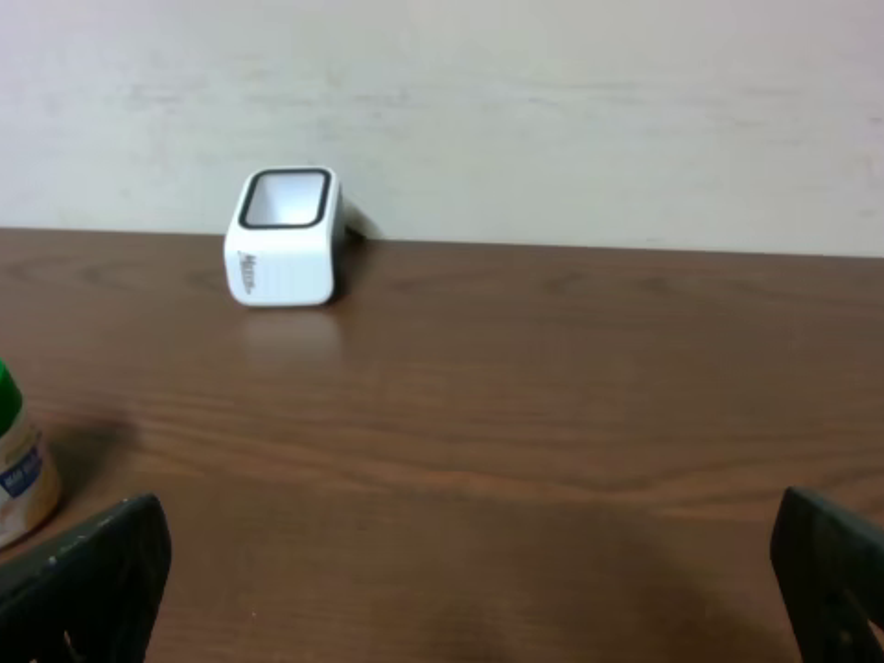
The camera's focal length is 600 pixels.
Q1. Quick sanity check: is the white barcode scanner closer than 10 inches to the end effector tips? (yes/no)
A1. No

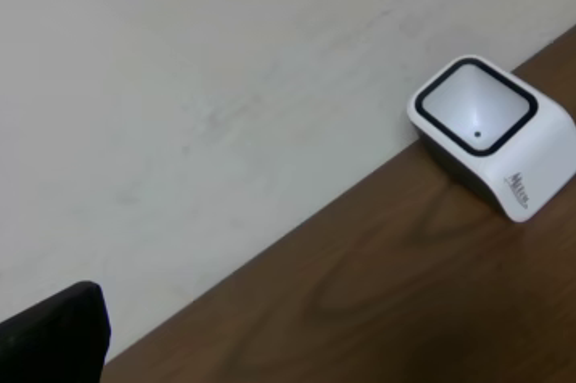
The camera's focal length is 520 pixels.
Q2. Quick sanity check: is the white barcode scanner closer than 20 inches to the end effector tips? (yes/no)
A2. Yes

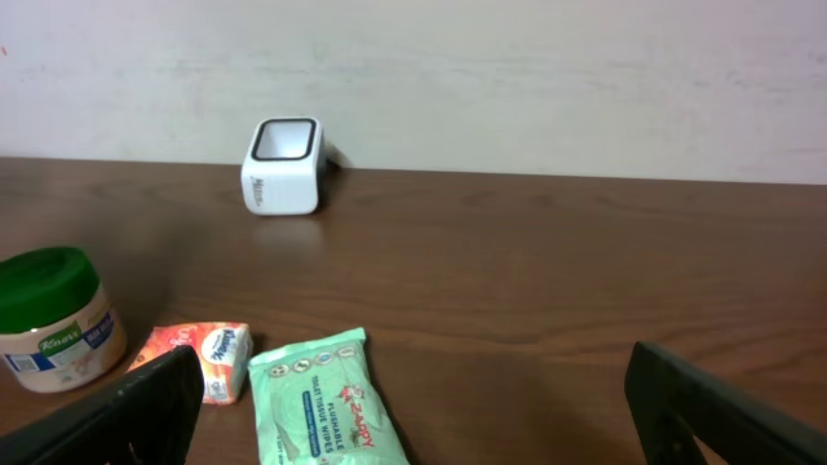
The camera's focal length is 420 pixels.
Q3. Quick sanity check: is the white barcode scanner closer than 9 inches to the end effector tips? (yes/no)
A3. No

